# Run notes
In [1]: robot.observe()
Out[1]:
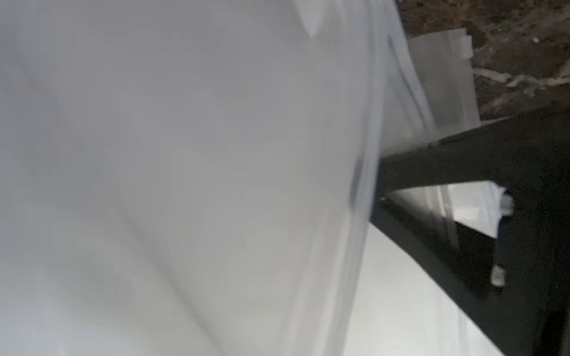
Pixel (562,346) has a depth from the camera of 0.09 m.
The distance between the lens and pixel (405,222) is 0.15 m.
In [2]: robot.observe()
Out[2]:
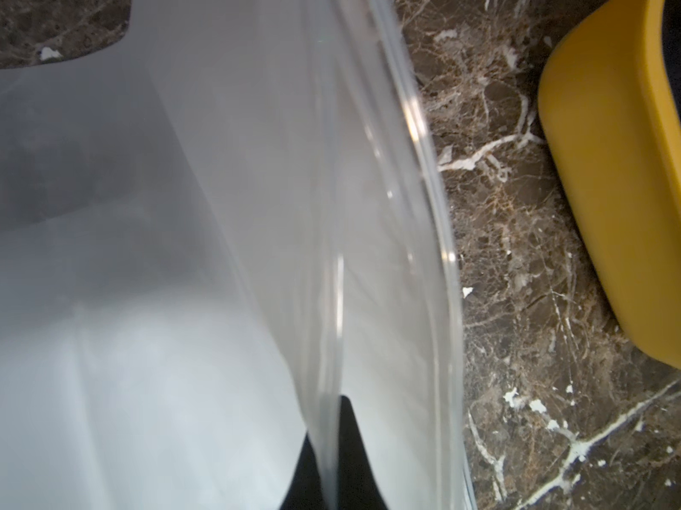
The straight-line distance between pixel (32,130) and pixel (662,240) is 0.32 m.
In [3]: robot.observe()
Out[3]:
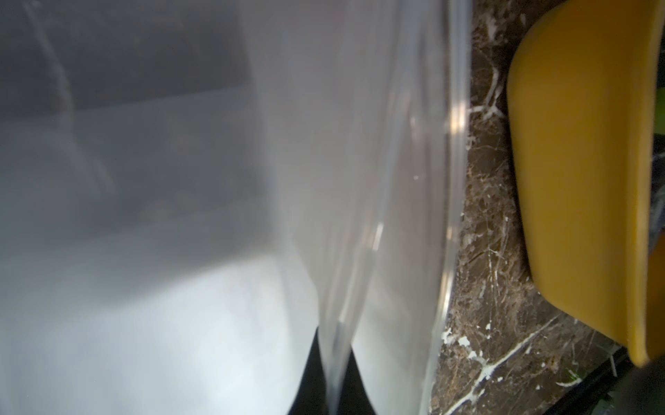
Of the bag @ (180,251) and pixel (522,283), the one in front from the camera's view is the bag @ (180,251).
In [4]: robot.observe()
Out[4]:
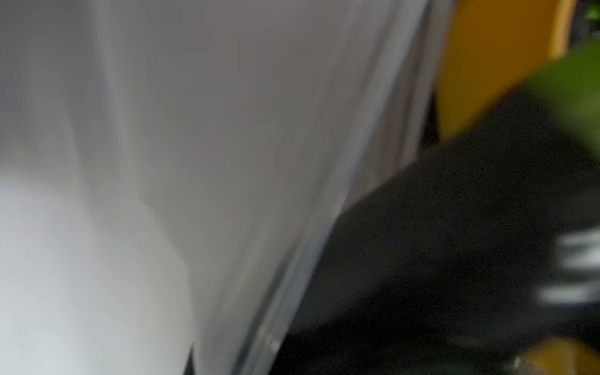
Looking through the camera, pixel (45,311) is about 0.14 m away.
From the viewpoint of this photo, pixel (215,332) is 0.09 m away.
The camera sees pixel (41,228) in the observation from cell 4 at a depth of 0.14 m.
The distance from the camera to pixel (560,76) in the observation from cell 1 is 0.25 m.
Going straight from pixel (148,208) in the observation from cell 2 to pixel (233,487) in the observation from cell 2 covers 0.16 m.
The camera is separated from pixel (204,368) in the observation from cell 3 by 0.13 m.
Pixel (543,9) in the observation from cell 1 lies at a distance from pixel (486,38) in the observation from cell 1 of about 0.04 m.
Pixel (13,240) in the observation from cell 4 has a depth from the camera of 0.13 m.
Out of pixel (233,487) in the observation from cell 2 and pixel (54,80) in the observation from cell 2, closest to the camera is pixel (54,80) in the observation from cell 2.
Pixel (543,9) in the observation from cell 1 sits 0.25 m from the camera.
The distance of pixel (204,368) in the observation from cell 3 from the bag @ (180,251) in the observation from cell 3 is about 0.06 m.
